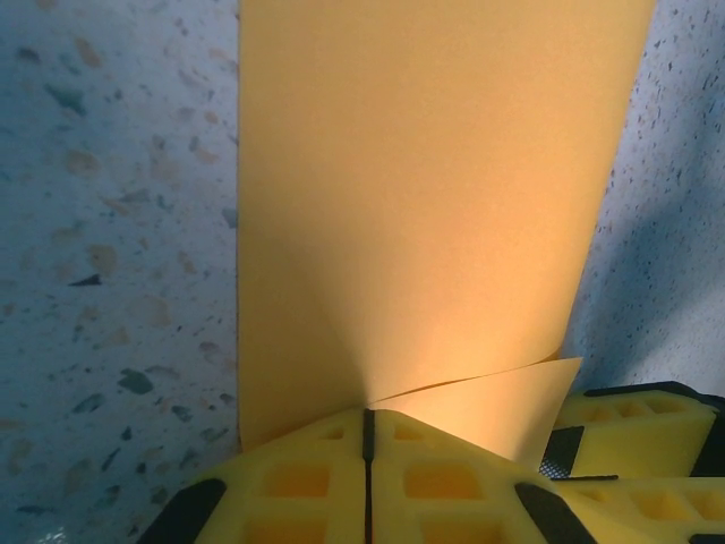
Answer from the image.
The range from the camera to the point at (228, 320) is 0.067 meters.
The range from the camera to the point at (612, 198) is 0.136 meters.
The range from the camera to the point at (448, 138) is 0.084 meters.
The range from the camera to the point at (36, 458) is 0.056 meters.
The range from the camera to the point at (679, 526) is 0.104 meters.
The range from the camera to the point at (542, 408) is 0.146 meters.
